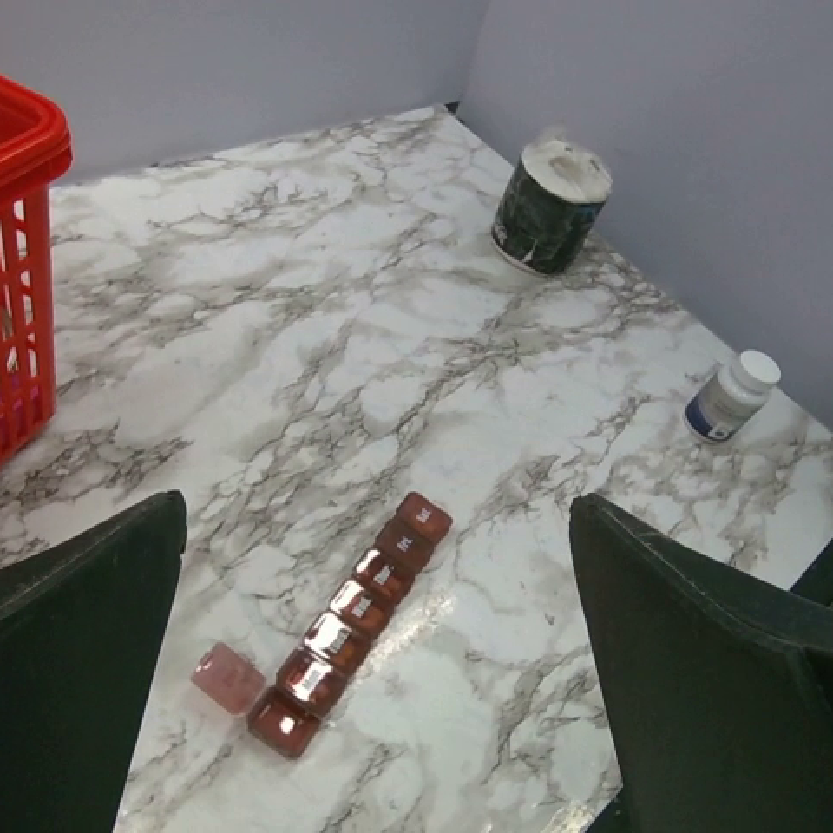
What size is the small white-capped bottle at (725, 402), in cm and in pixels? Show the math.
Physical size ≈ 9.4 cm
Edge pixels: (695, 433), (770, 358)
Size in pixels = √((770 - 695)² + (433 - 358)²) = 106 px
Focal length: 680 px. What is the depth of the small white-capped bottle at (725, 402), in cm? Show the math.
Distance from the camera = focal length × physical size / size in pixels = 680 × 9.4 / 106 = 60.3 cm
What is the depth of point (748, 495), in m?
0.622
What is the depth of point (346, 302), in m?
0.653
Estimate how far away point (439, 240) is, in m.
0.747
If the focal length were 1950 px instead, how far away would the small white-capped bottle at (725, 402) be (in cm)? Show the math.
Distance from the camera = focal length × physical size / size in pixels = 1950 × 9.4 / 106 = 172.9 cm
